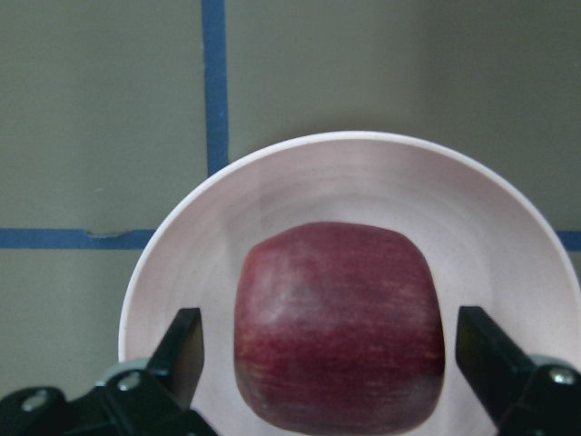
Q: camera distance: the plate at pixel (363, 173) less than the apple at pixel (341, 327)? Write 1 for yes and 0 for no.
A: 0
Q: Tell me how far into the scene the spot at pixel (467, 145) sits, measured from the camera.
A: 7.5 inches
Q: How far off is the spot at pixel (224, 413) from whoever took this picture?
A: 8.2 inches
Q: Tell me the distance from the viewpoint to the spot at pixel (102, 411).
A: 3.7 inches
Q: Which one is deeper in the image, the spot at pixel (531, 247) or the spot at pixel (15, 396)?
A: the spot at pixel (531, 247)
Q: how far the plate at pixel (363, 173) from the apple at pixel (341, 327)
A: 3.0 inches
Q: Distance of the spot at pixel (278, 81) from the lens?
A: 7.3 inches
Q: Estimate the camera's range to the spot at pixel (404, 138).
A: 6.4 inches
